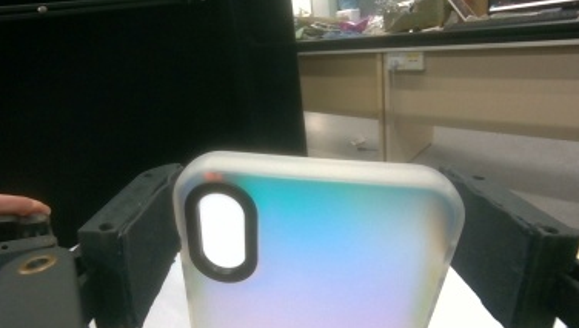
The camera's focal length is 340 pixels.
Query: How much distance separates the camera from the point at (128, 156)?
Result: 1222 mm
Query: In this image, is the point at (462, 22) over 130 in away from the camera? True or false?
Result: False
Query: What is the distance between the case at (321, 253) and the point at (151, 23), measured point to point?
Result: 1370 mm
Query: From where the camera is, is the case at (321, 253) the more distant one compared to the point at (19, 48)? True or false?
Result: False
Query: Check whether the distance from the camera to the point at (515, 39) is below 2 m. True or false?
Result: True
